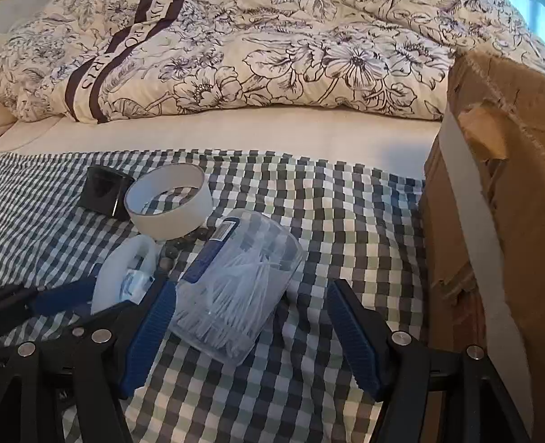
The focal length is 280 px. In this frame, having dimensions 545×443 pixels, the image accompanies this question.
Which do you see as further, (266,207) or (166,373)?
(266,207)

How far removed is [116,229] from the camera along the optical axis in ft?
0.840

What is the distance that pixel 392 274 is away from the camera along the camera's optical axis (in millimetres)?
193

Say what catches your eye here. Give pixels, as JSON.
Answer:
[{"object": "cardboard box", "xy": [523, 244]}]

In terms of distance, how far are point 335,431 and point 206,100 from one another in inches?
16.21

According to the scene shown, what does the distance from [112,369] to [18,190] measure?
46.1 cm

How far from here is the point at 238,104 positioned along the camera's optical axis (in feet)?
1.241

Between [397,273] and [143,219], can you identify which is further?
[143,219]

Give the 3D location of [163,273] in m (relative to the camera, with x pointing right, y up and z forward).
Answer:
(-0.091, -0.044, 0.219)

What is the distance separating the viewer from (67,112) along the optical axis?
0.449 meters

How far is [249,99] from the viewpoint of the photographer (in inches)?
14.41

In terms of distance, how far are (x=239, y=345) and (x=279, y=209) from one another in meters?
0.136

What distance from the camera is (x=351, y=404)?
0.144 meters

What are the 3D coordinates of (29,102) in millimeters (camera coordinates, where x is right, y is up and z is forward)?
(-634, 306, 468)

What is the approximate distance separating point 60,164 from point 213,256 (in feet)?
1.237

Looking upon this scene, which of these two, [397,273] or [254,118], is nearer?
[397,273]

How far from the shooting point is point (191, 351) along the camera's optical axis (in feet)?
0.579

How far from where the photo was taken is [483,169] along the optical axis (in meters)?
0.097
